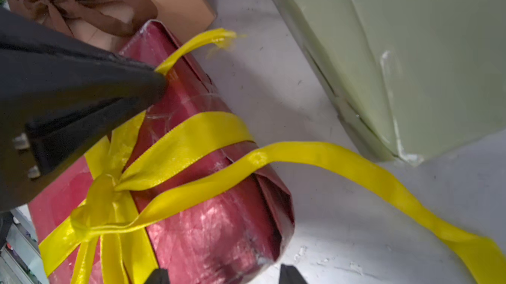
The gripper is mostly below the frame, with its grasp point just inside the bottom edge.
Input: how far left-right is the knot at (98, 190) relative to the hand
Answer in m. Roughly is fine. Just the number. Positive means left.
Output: 0.06
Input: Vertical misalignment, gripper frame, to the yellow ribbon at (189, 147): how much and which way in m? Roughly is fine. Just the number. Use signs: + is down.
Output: -0.03
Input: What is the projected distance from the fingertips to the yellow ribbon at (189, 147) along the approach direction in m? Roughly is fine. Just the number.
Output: 0.04
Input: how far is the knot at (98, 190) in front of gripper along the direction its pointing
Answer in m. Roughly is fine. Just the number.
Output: 0.04
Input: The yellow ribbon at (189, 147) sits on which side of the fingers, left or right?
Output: left
